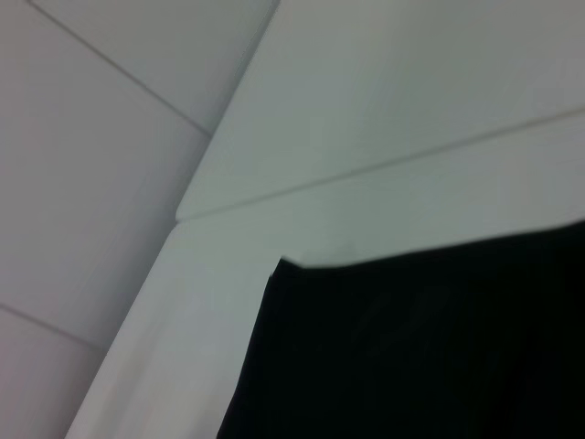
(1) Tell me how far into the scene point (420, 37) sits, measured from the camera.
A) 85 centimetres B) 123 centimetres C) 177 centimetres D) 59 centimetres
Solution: D
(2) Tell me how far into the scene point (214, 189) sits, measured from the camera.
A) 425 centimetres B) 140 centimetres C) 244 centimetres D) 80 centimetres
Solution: D
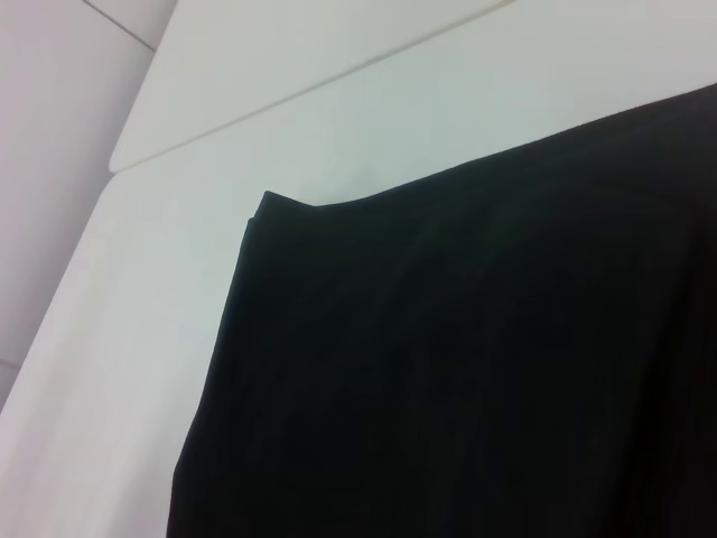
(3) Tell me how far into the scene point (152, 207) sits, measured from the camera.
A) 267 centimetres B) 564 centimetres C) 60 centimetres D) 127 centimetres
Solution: C
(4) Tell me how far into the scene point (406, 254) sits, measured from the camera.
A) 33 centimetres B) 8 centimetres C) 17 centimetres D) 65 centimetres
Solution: A
